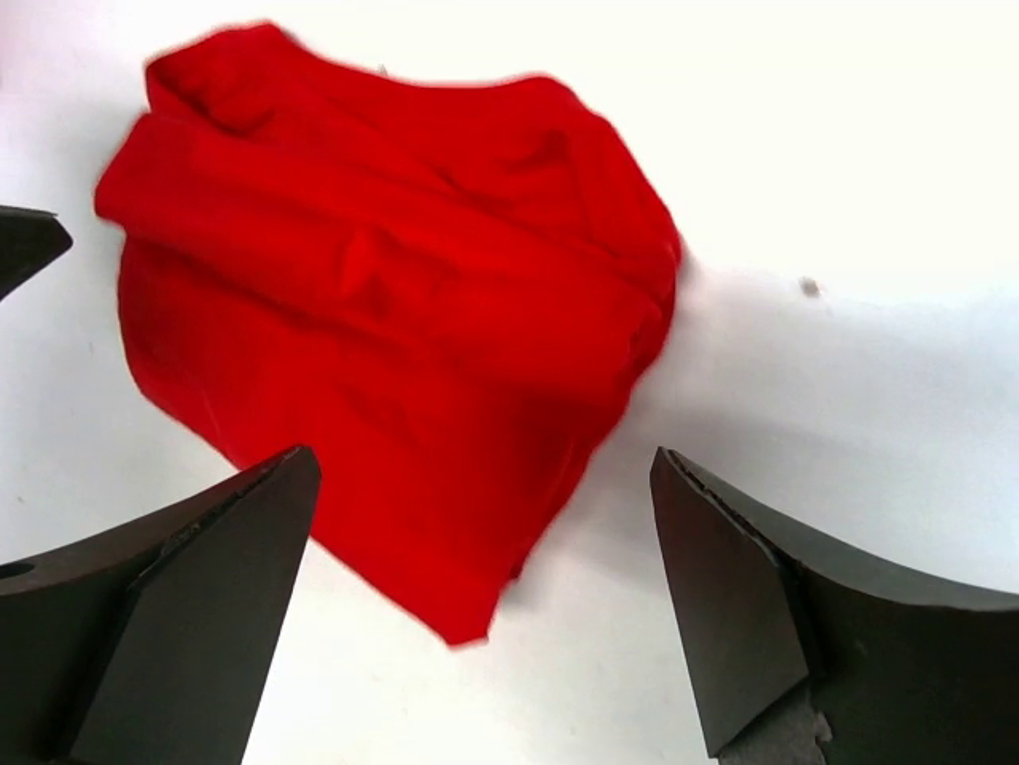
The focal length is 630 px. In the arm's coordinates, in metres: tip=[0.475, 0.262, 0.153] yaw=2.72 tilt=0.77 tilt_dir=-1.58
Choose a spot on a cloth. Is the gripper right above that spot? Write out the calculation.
Cloth: pixel (408, 279)
Spot straight below the gripper: (576, 397)
Gap right in the picture ≈ -0.067 m
Gap up in the picture ≈ 0.041 m
Picture right, in the arm's axes = (cos(yaw), sin(yaw)) = (cos(2.72), sin(2.72)) = (-0.912, 0.409)
Picture up, in the arm's axes = (-sin(yaw), cos(yaw)) = (-0.409, -0.912)
Move = gap right × picture right + gap up × picture up = -0.067 × (-0.912, 0.409) + 0.041 × (-0.409, -0.912) = (0.044, -0.065) m
Target = tip + move = (0.475, 0.262) + (0.044, -0.065) = (0.519, 0.197) m
Distance to move = √(0.044² + (-0.065)²) = 0.078 m
Lined up (within 0.02 m)? 0.078 ≥ 0.02, so no
